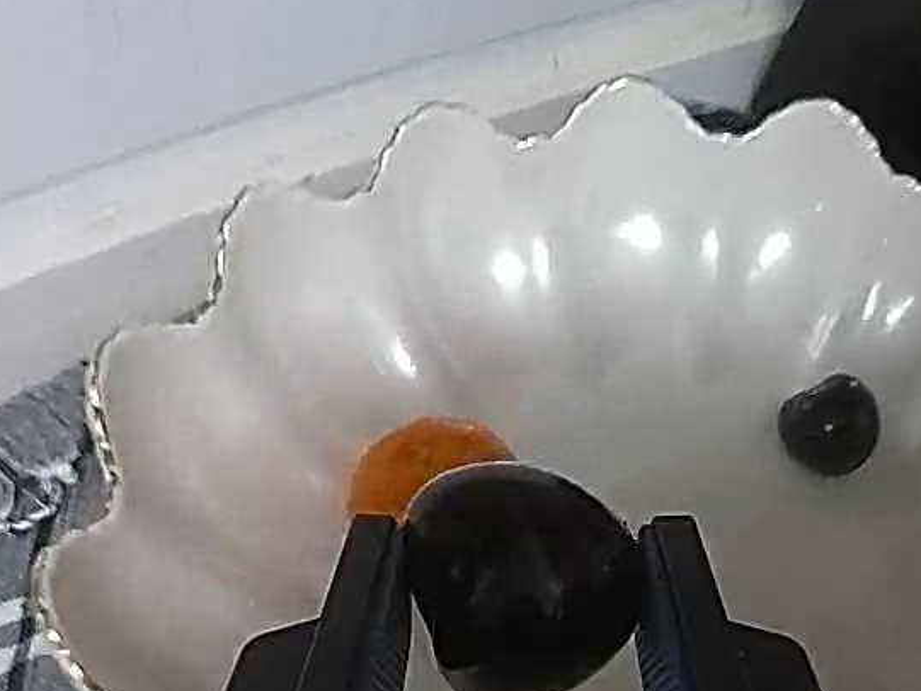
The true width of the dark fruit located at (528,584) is 1.0 in.
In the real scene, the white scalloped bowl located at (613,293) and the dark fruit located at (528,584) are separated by 8.3 in, point to point.
